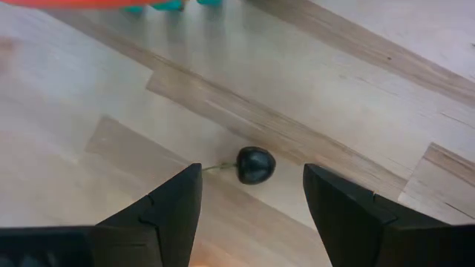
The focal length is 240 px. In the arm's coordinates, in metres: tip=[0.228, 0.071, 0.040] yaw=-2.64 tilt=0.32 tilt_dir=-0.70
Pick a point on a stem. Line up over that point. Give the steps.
Stem: pixel (220, 167)
Spot straight below the gripper: (260, 158)
Error right in the picture: about -0.027 m
Error up in the picture: about -0.008 m
Picture right, in the arm's axes = (cos(yaw), sin(yaw)) = (cos(-2.64), sin(-2.64)) = (-0.877, -0.481)
Picture up, in the arm's axes = (-sin(yaw), cos(yaw)) = (0.481, -0.877)
Move = error right * picture right + error up * picture up = -0.027 * (-0.877, -0.481) + (-0.008) * (0.481, -0.877) = (0.020, 0.020) m
Goal = tip + move = (0.228, 0.071) + (0.020, 0.020) = (0.248, 0.091) m
Distance to move = sqrt(0.020^2 + 0.020^2) = 0.028 m
Lined up before moving (within 0.02 m)? 0.028 >= 0.02, so no
